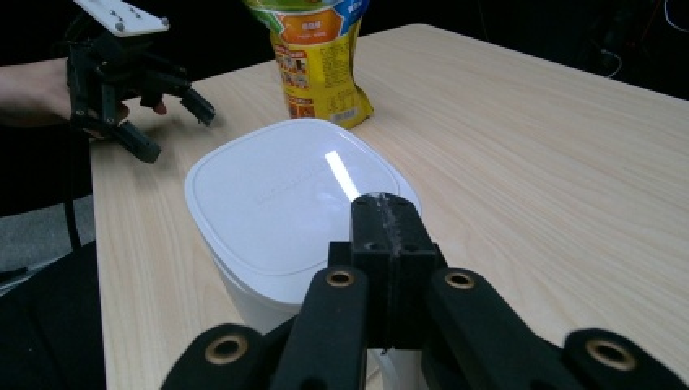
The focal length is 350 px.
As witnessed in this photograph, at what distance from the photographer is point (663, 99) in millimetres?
400

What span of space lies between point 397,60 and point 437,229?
1.194ft

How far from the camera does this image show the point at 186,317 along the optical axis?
230 mm

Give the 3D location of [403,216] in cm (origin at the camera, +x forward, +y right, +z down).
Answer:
(9.5, 1.6, 0.6)

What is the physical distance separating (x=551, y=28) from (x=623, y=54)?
35.9 centimetres

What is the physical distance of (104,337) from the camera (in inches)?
8.81

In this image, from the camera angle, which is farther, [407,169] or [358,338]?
[407,169]

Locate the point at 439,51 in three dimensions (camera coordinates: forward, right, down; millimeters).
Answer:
(567, 156, -234)

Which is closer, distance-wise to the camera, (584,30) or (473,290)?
(473,290)

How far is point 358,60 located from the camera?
1.838 ft

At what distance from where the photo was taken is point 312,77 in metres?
0.350

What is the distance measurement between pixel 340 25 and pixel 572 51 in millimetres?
1402

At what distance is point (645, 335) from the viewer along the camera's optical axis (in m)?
0.199

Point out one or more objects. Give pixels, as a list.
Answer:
- white lid (285, 195)

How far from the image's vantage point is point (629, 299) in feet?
0.709

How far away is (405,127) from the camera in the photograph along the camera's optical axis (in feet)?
1.292

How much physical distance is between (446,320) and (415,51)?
1.911ft

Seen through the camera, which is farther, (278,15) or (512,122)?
(512,122)
